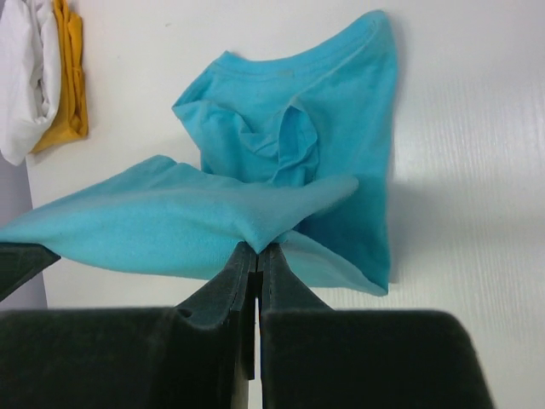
Determine whether the spot at column 324, row 173 or the spot at column 88, row 60 is closer to the camera.
1. the spot at column 88, row 60
2. the spot at column 324, row 173
Answer: 2
How far is the spot at column 181, row 15 from me, looking through this camera?
1. 25.6 centimeters
2. 59.7 centimeters
3. 39.1 centimeters
4. 91.1 centimeters
Answer: 3
Calculate the distance from the spot at column 496, row 317 to the spot at column 181, row 15.
1. 23.9 centimeters
2. 43.7 centimeters
Answer: 2
distance from camera to the spot at column 496, row 317?
1. 13.1 centimeters
2. 24.6 centimeters
Answer: 2
Estimate the camera's range to the spot at column 337, row 61.
1. 46.8 centimeters
2. 29.2 centimeters
3. 75.1 centimeters
4. 120.4 centimeters
Answer: 2
Roughly how much farther back than the spot at column 214, row 77 is the spot at column 30, row 175?
1. 27.9 centimeters
2. 41.3 centimeters
Answer: 1
